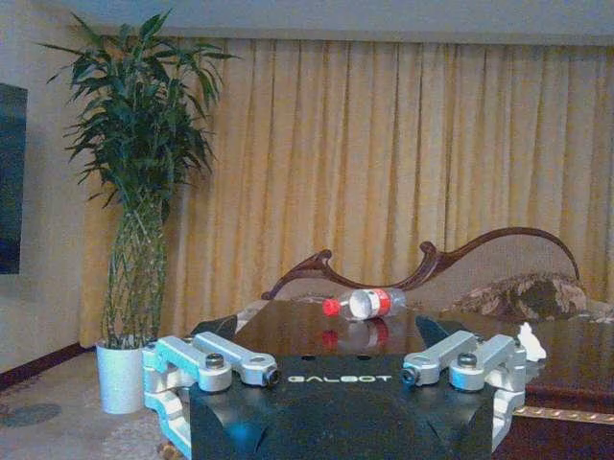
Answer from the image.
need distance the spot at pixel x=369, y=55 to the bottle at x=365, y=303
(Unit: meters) 2.35 meters
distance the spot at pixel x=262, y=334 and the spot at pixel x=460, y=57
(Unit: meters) 2.68 meters
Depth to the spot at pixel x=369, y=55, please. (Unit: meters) 2.63 meters
